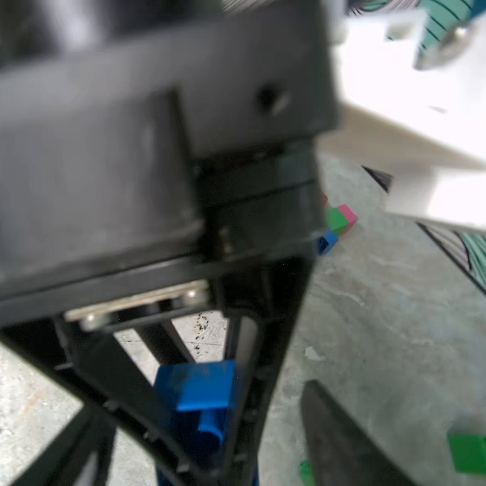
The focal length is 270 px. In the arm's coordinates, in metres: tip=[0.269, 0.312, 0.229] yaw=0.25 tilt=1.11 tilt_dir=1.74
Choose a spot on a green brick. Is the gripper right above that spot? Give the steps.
Green brick: at (481, 456)
Going straight down, the gripper lands at: (169, 436)
Offset right in the image ≈ 0.307 m
Offset up in the image ≈ -0.013 m
Image right, in the arm's axes = (cos(yaw), sin(yaw)) = (cos(0.25), sin(0.25)) = (0.969, 0.247)
Image up, in the arm's axes = (-sin(yaw), cos(yaw)) = (-0.247, 0.969)
Move = offset right × image right + offset up × image up = 0.307 × (0.969, 0.247) + (-0.013) × (-0.247, 0.969) = (0.301, 0.063) m
Target = tip + move = (0.269, 0.312) + (0.301, 0.063) = (0.570, 0.375) m
Distance to move = √(0.301² + 0.063²) = 0.308 m
Lined up (within 0.02 m)? 0.308 ≥ 0.02, so no
